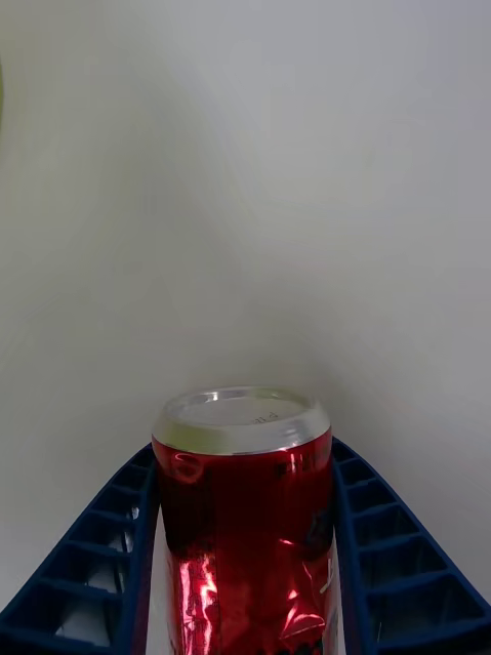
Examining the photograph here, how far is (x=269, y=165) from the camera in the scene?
147mm

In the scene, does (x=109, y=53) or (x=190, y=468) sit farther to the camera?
(x=109, y=53)

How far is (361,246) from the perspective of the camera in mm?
148

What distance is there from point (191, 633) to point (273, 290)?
108 mm

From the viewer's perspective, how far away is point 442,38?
0.472ft

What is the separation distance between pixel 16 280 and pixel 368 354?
0.14m

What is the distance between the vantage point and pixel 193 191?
5.84 inches

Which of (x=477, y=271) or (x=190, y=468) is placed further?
(x=477, y=271)

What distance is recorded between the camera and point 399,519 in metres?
0.11

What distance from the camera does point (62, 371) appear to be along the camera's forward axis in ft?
0.50

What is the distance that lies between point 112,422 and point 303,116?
0.14 meters

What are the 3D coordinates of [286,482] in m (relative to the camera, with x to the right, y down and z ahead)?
(0.011, 0.041, 0.105)

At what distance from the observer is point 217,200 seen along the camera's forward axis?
148 mm

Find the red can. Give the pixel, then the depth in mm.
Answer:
(246, 512), 104 mm

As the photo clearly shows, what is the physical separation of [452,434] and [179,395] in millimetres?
103

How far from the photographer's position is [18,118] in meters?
0.15

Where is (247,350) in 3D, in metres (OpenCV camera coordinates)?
(0.001, 0.008, 0.150)
